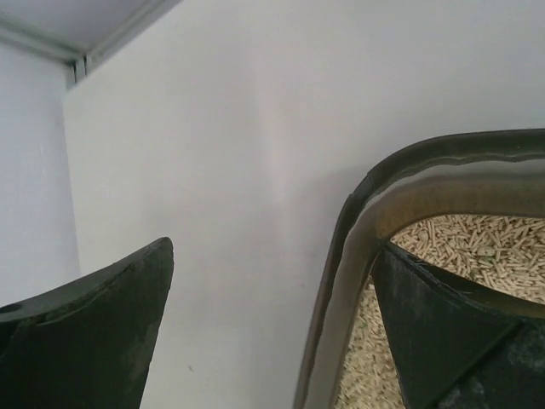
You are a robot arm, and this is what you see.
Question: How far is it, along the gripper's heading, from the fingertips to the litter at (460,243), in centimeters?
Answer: 1.8

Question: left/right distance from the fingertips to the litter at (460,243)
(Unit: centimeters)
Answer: right: 10.4

